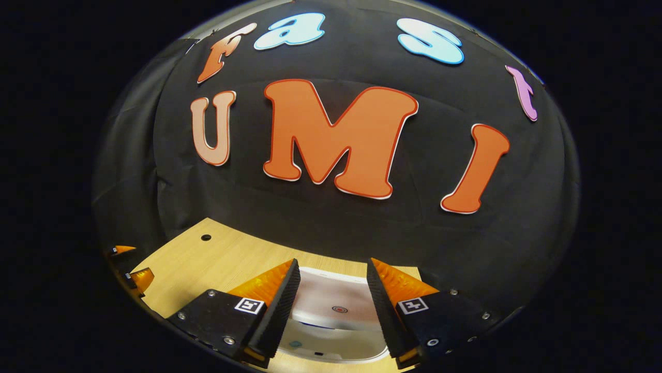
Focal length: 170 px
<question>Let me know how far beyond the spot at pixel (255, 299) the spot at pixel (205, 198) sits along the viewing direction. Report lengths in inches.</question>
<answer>20.0 inches</answer>
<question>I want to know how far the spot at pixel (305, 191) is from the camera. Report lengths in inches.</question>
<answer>17.0 inches</answer>
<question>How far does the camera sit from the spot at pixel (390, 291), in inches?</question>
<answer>3.3 inches</answer>
